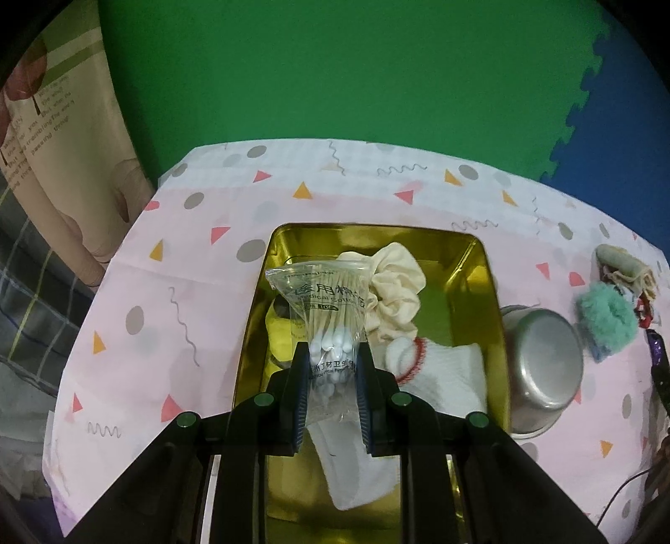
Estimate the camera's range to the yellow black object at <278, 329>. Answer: 17.7 cm
